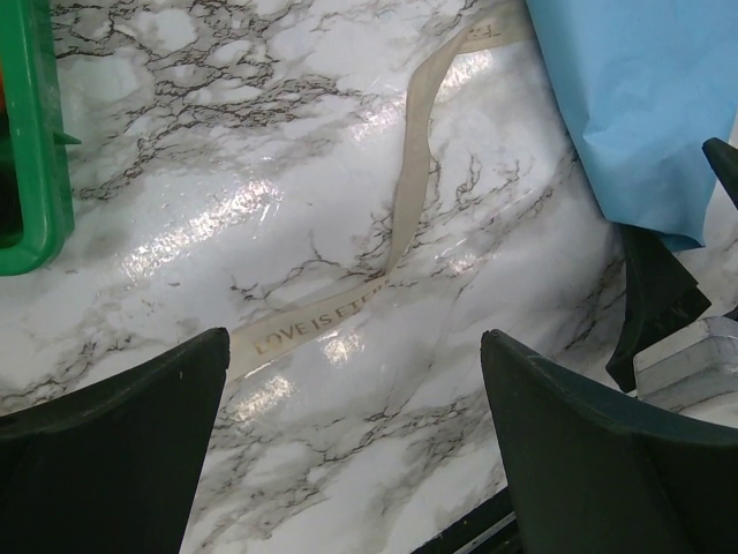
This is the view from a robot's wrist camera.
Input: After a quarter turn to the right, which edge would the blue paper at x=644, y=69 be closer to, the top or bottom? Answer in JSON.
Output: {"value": "bottom"}
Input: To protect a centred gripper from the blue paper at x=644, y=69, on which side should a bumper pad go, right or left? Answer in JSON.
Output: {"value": "right"}
